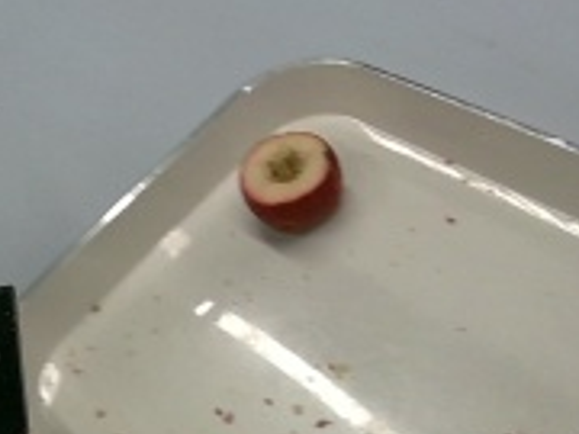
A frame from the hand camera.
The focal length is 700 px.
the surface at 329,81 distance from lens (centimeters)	23
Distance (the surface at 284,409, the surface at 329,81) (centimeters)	11
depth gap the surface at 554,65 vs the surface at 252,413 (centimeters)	5
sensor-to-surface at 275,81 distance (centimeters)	23
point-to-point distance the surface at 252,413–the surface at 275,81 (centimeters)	11
